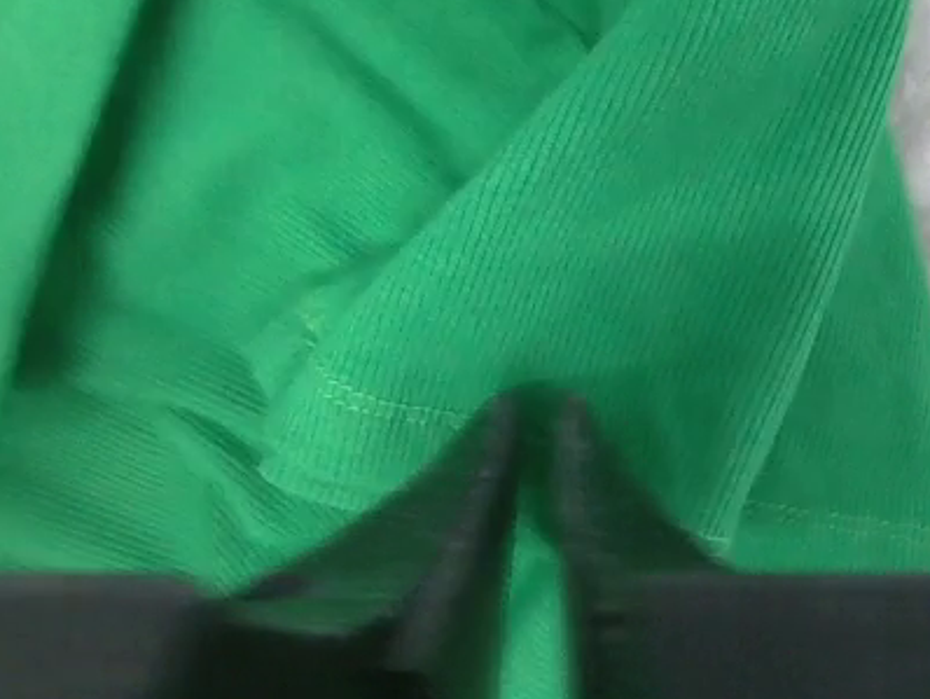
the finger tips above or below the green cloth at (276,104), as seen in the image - below
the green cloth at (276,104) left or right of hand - left
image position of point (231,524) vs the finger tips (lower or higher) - lower
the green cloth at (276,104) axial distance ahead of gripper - 2.0 in
